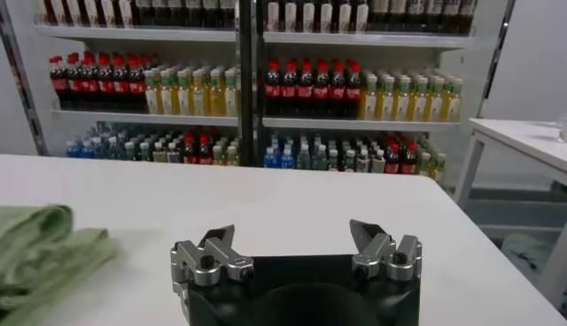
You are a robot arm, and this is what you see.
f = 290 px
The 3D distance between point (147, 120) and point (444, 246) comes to 129 centimeters.
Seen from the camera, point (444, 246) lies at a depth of 41 centimeters.
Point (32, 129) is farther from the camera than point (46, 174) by 71 centimeters.
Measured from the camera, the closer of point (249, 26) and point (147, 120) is point (249, 26).
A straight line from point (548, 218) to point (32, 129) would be 300 centimeters long.
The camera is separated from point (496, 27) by 109 centimeters.
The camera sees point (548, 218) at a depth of 192 centimeters.
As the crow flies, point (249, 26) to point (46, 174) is 84 centimeters.
